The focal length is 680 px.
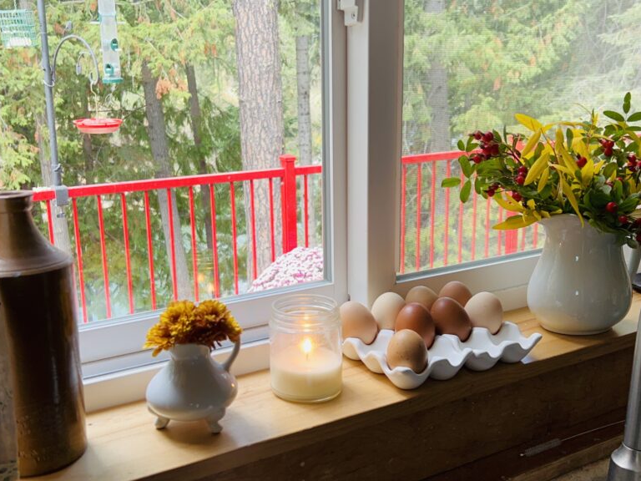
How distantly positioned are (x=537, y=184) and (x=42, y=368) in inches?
31.2

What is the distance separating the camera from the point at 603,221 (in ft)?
3.60

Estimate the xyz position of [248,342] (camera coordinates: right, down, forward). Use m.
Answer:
(-0.12, 0.17, 1.14)

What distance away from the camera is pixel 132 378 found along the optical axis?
3.36 feet

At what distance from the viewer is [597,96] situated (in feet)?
4.83

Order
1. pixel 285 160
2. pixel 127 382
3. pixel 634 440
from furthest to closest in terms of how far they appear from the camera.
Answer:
1. pixel 285 160
2. pixel 127 382
3. pixel 634 440

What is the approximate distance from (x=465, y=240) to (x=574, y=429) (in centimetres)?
41

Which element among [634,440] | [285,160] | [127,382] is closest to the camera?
[634,440]

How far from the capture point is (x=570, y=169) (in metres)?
1.06

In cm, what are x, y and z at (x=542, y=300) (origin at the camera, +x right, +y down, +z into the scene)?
(40, 11, 122)

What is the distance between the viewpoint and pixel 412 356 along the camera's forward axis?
39.5 inches

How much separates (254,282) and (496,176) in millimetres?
478

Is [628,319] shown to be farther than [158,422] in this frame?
Yes

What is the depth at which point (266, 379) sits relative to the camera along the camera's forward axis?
110 cm

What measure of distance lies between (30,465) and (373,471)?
483mm

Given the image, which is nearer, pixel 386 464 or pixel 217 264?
pixel 386 464

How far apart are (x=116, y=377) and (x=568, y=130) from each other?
0.82 meters

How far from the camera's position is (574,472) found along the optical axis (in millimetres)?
1193

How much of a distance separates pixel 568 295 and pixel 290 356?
1.69 feet

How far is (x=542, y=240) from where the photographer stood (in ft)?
4.99

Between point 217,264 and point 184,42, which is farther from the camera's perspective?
point 217,264

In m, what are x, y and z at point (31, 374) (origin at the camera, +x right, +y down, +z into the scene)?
(-0.33, 0.15, 0.79)

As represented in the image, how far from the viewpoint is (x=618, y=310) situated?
1205mm
